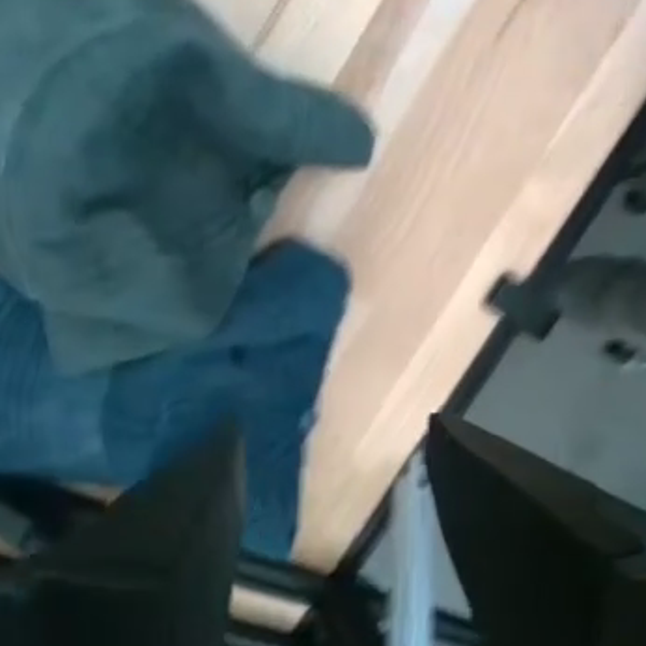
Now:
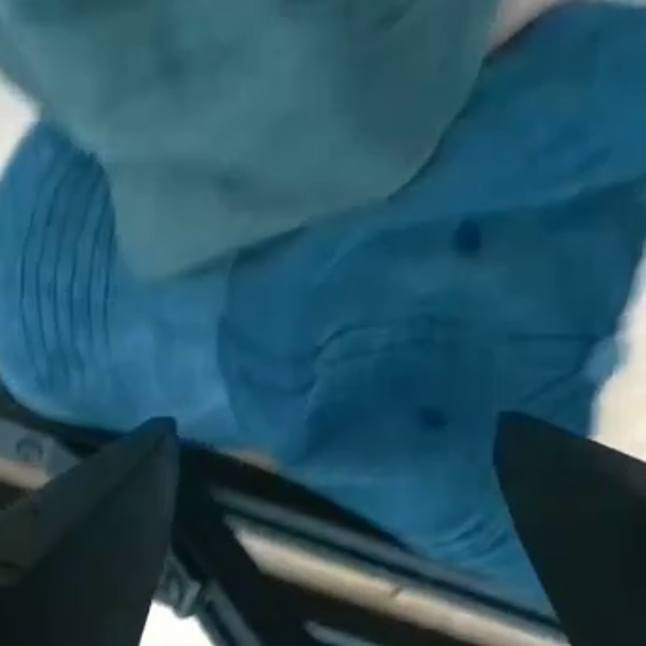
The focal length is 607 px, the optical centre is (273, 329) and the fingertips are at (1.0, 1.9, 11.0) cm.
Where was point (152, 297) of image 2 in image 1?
[62, 386]
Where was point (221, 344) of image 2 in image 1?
[103, 412]
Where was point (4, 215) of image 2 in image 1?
out of view
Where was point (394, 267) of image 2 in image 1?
[201, 371]
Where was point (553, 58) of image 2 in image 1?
[276, 275]
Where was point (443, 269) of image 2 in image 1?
[225, 373]
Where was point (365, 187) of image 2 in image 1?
[192, 332]
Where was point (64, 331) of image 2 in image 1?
[0, 404]
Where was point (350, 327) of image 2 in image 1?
[177, 402]
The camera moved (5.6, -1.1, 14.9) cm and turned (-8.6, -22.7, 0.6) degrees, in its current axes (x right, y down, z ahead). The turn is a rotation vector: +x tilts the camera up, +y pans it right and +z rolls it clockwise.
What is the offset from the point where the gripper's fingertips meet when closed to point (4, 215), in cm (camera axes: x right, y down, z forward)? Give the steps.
Match in image 1: out of view, so can't triangulate
Estimated depth ~ 18.1 cm
Right of the camera = (x - centre x) * depth / focal length = (4 - 273) * 18.1 / 607 = -8.0 cm
Down from the camera = (y - centre y) * depth / focal length = (215 - 329) * 18.1 / 607 = -3.4 cm
Offset = (right, down, depth) - fingertips = (-8.0, -3.4, 18.1) - (1.0, 1.9, 11.0) = (-9.0, -5.3, 7.1) cm
Would closing now pinch that exact spot? no
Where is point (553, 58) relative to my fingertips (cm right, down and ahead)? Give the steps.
Match in image 1: (276, 275)
Lens distortion: small
With the camera's turn undone = (276, 275) rotated by (8.6, 22.7, -0.6) degrees = (533, 170)
Disparity in y = 170 - 58 = 112 px
Pixels from centre = 170 - 329 = -159 px
Depth = (focal length * move down - pixels from centre * move ahead) / disparity = (607 * (-1.1) - (-159) * 14.9) / 112 = (-667.7 - (-2369.1)) / 112 = 1701.4 / 112 = 15.2 cm
Right of the camera = (x - centre x) * depth / focal length = (553 - 273) * 15.2 / 607 = 7.0 cm
Down from the camera = (y - centre y) * depth / focal length = (58 - 329) * 15.2 / 607 = -6.8 cm
Offset = (right, down, depth) - fingertips = (7.0, -6.8, 15.2) - (1.0, 1.9, 11.0) = (6.0, -8.7, 4.2) cm
Would closing now pinch that exact spot? no
